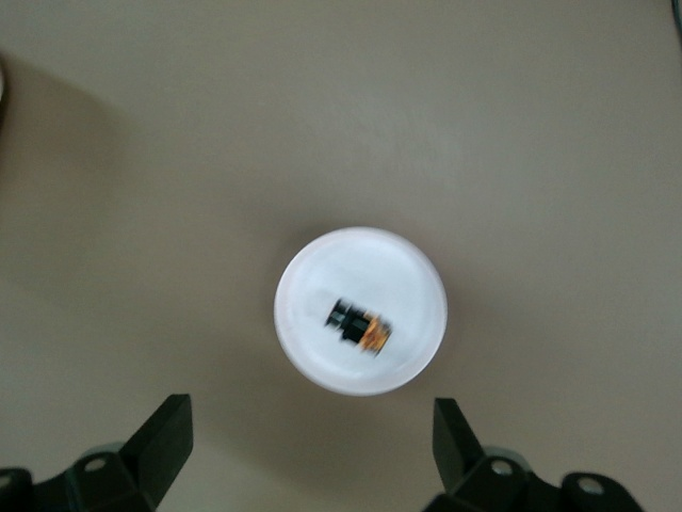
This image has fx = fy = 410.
Tell me if the tool tip is pointed at the white plate @ [368, 267] with no more than 0.7 in of miss. Yes or no?

No

